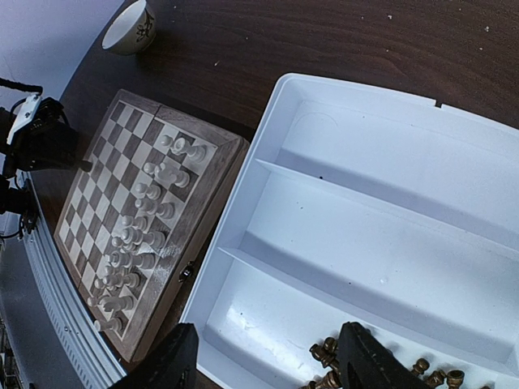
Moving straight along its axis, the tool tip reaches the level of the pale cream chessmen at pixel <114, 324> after 11.6 centimetres.
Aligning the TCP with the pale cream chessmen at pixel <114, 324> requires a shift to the left.
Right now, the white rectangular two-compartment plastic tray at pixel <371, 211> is 14.7 centimetres from the gripper tips.
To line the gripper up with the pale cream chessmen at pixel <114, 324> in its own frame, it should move 17.6 centimetres to the left and 16.0 centimetres down.
